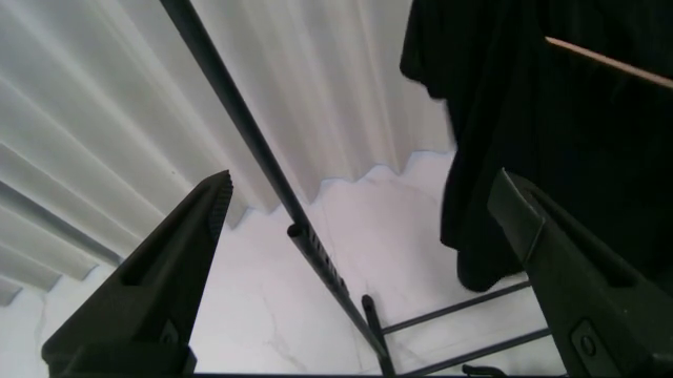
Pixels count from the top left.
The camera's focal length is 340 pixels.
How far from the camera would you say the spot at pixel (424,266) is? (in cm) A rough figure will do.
115 centimetres or so.
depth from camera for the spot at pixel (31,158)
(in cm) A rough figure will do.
The camera is 101 centimetres from the spot at pixel (31,158).
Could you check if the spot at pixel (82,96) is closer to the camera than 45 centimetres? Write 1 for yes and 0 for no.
0
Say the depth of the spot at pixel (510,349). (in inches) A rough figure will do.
About 37 inches.
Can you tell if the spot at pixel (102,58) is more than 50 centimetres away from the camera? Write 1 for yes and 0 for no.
1
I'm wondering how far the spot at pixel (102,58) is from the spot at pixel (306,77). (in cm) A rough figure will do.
roughly 55 centimetres
